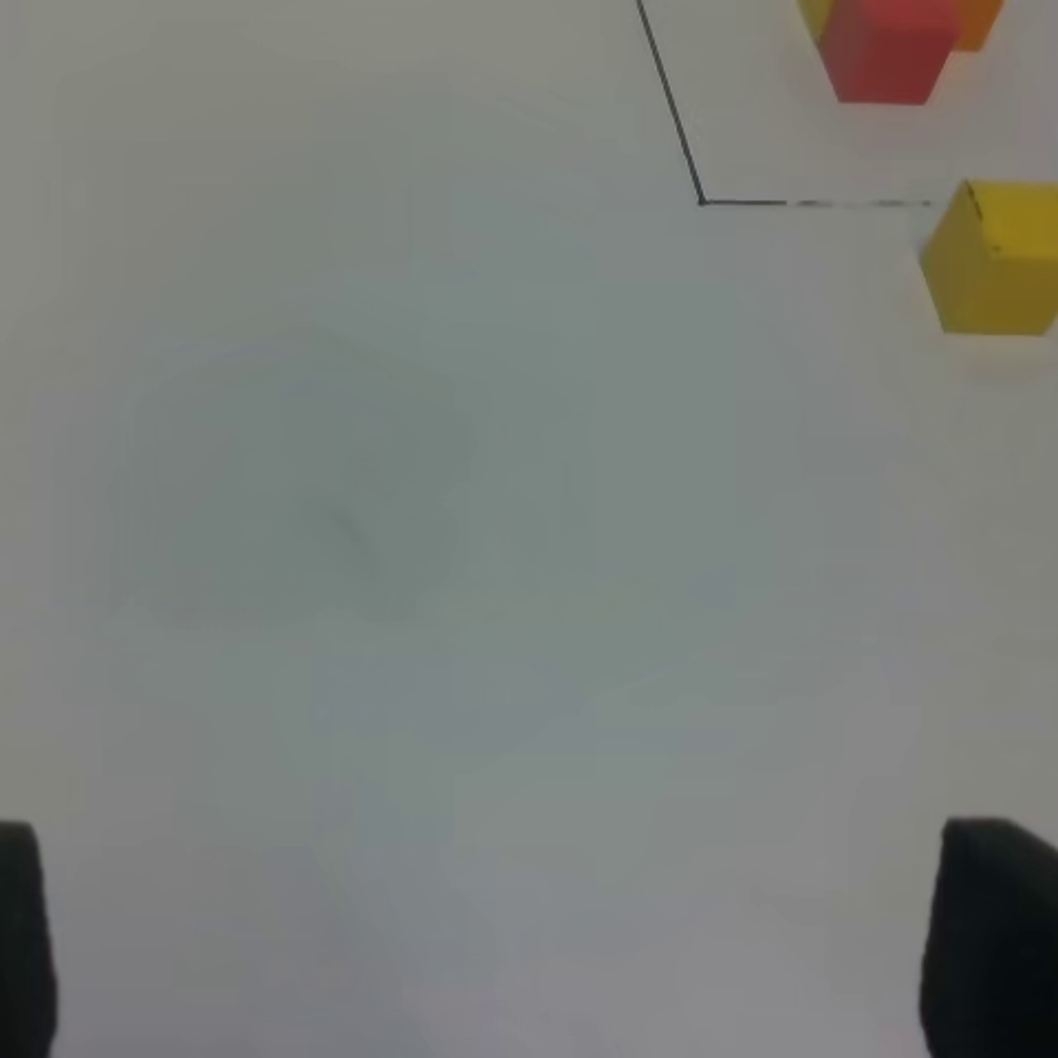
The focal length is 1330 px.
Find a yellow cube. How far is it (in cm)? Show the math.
Position in the image: (1006, 254)
Endpoints: (1006, 184), (1006, 333)
Span in pixels = 333 - 184 = 149 px
Actual span: about 5.3 cm
Depth = focal length * actual span / span in pixels = 1330 * 5.3 / 149 = 47.3 cm
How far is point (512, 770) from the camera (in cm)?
37.9
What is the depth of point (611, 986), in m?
0.347
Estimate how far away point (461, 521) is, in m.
0.425
